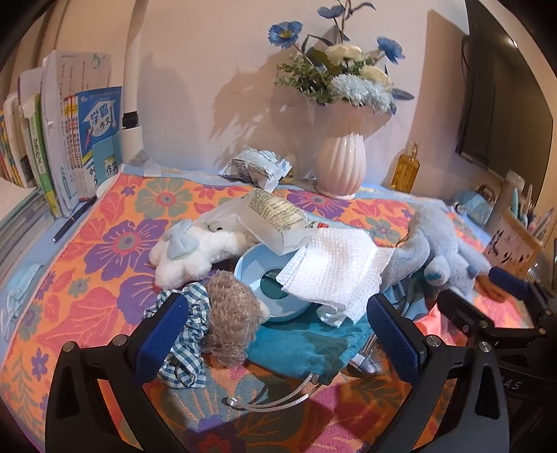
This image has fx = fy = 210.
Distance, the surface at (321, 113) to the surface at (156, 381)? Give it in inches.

18.7 in

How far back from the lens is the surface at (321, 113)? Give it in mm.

381 mm

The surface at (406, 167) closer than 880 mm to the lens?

Yes

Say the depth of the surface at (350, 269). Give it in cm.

14.5 cm

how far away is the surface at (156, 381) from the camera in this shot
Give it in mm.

104 mm

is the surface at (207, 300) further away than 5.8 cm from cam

Yes

